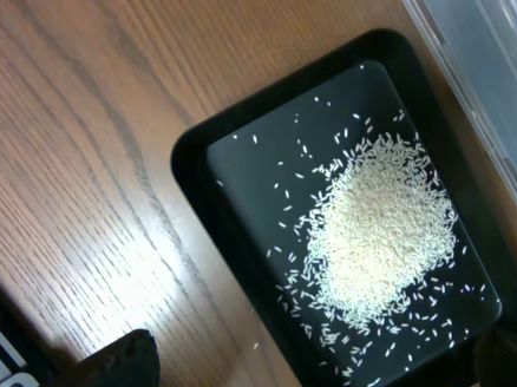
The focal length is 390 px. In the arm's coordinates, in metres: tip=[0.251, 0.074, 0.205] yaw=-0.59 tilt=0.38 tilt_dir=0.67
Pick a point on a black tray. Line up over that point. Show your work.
Black tray: at (367, 78)
Spot straight below the gripper: (280, 228)
Offset right in the picture ≈ 0.067 m
Offset up in the picture ≈ 0.119 m
Picture right, in the arm's axes = (cos(yaw), sin(yaw)) = (cos(-0.59), sin(-0.59)) = (0.831, -0.556)
Picture up, in the arm's axes = (-sin(yaw), cos(yaw)) = (0.556, 0.831)
Move = offset right · picture right + offset up · picture up = 0.067 · (0.831, -0.556) + 0.119 · (0.556, 0.831) = (0.122, 0.062) m
Goal = tip + move = (0.251, 0.074) + (0.122, 0.062) = (0.373, 0.136) m
Distance to move = √(0.122² + 0.062²) = 0.137 m
Lined up already (within 0.02 m)? 0.137 ≥ 0.02, so no
